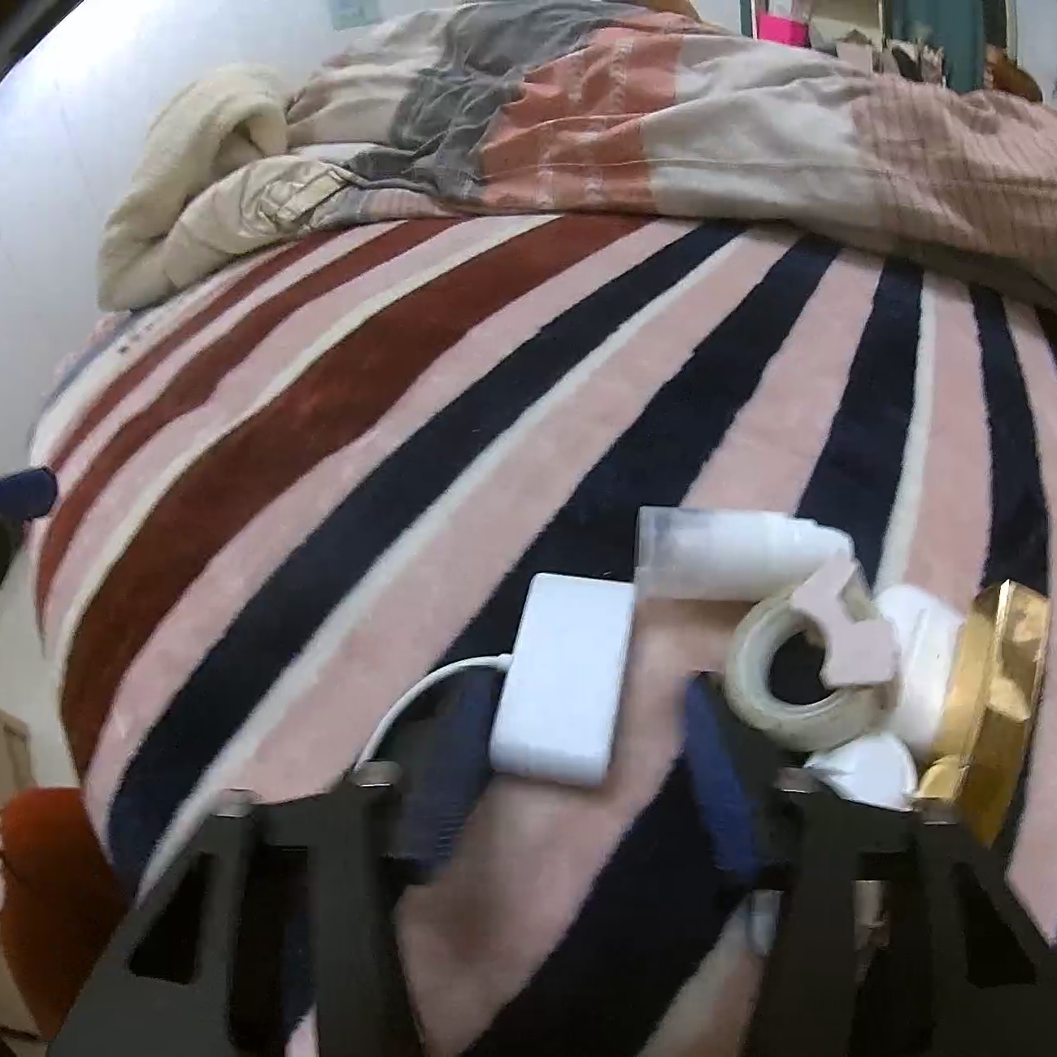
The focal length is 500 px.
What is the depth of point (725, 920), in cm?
8.6
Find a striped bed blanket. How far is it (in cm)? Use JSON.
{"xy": [501, 391], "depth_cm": 19.4}
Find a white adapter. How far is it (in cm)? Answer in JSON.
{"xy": [566, 684], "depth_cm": 11.3}
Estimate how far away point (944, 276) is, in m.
0.266
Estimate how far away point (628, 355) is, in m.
0.202
